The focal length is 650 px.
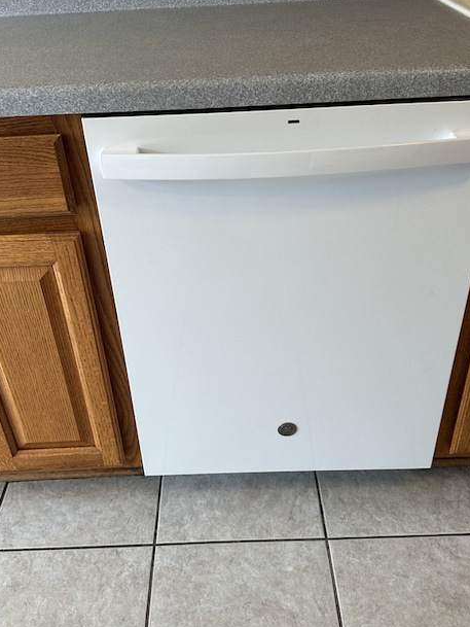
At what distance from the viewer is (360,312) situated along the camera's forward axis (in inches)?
45.3

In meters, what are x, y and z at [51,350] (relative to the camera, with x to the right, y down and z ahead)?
(-0.34, 0.07, 1.20)

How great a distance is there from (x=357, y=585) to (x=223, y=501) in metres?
0.34

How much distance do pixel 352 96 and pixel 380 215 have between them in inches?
7.7

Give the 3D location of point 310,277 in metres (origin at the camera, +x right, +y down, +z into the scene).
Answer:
(0.13, -0.06, 1.11)

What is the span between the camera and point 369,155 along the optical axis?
0.96m

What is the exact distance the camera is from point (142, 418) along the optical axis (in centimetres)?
129

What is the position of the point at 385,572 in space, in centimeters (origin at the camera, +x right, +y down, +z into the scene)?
(30, 52, 129)

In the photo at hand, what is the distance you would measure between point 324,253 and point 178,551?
705 mm

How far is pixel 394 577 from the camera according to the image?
4.21ft

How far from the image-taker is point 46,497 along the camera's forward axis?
4.85 ft

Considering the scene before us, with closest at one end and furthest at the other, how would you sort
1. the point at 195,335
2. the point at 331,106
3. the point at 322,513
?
the point at 331,106 < the point at 195,335 < the point at 322,513

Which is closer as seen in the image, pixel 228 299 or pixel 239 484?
pixel 228 299

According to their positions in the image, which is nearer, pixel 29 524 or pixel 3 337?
pixel 3 337

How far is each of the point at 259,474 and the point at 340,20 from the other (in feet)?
3.22

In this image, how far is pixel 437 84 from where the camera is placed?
37.3 inches

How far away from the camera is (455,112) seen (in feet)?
3.19

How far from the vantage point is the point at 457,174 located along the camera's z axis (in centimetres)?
101

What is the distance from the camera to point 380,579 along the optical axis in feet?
4.19

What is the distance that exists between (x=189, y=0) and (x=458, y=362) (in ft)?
3.09

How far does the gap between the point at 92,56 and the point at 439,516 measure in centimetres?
114

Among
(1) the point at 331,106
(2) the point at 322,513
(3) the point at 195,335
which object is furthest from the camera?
(2) the point at 322,513

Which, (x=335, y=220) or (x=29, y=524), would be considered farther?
(x=29, y=524)
